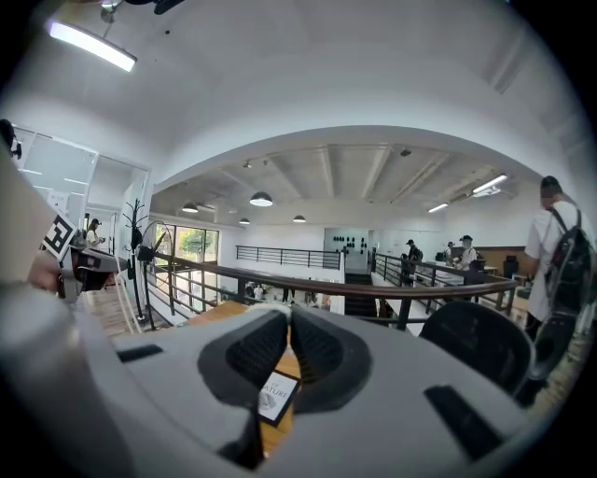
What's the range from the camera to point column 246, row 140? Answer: 1.14 m
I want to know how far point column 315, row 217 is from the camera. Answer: 6.47 m
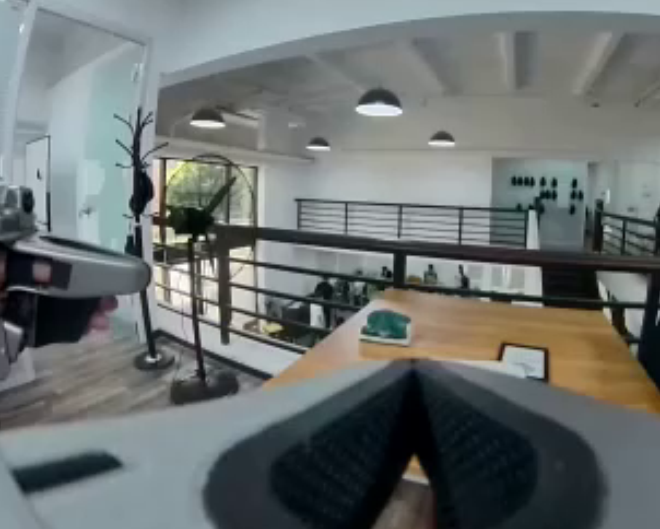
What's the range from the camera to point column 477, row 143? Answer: 6.06 m
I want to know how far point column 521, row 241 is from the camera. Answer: 6.15 m
